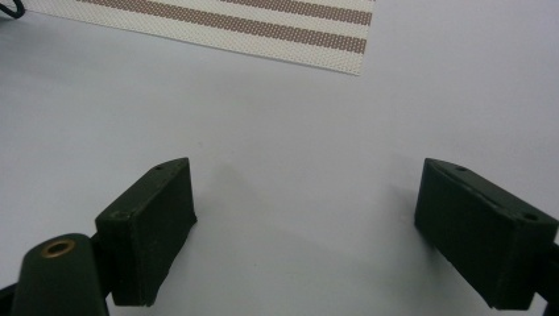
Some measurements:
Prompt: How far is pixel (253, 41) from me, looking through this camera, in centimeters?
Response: 14.5 cm

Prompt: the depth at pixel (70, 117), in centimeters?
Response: 12.7 cm

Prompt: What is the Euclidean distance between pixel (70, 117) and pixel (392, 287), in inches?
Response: 5.8 in

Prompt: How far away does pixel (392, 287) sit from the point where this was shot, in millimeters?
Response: 93 mm

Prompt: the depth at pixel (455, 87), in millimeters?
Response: 132 mm

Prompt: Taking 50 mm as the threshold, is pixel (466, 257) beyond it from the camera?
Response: Yes

